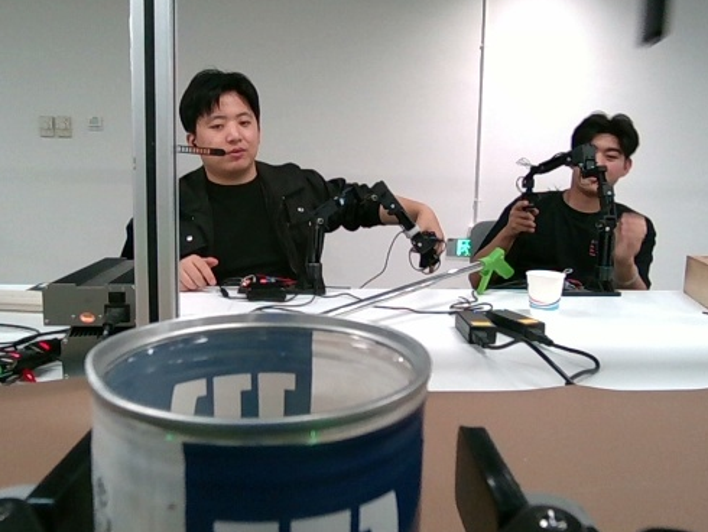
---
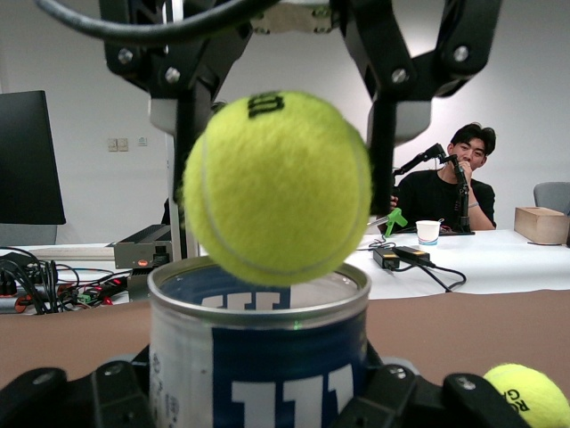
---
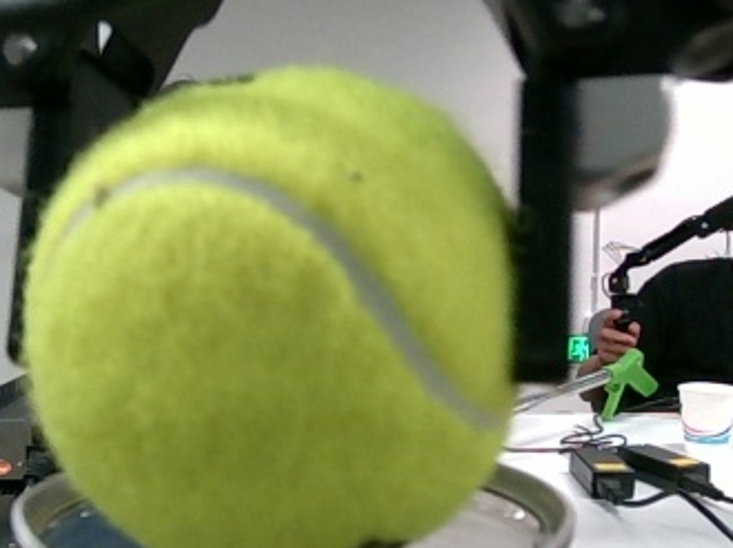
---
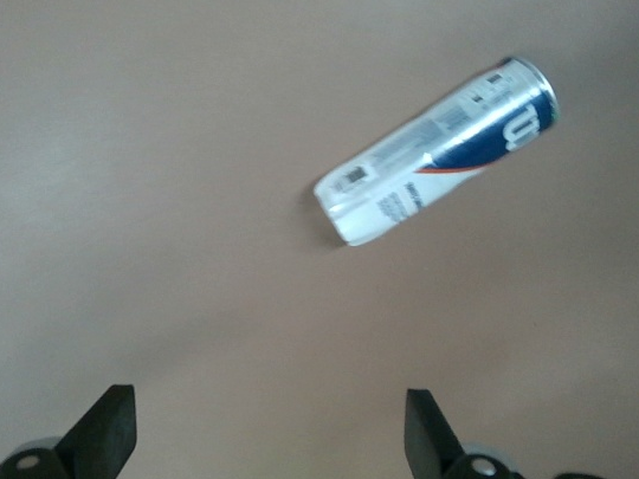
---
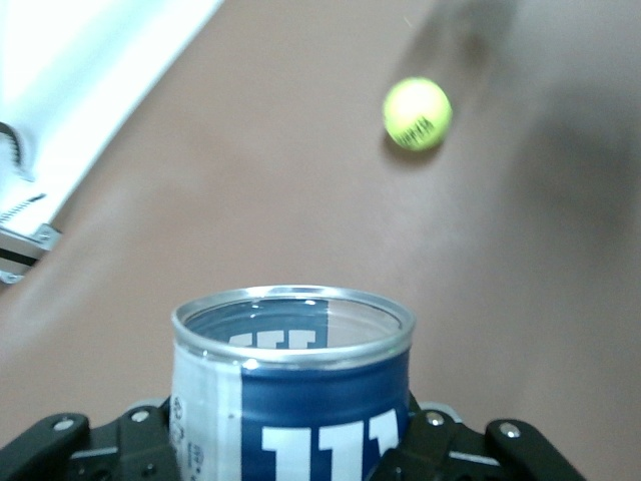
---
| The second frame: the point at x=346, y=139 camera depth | 0.1m |
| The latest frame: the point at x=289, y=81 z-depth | 0.5m |
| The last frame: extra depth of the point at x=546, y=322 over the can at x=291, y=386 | 0.3m |
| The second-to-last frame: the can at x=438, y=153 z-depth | 0.4m |
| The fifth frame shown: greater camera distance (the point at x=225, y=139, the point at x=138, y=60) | The point at x=138, y=60 |
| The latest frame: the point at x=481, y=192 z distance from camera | 0.4m |
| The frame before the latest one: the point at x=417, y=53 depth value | 0.4m |
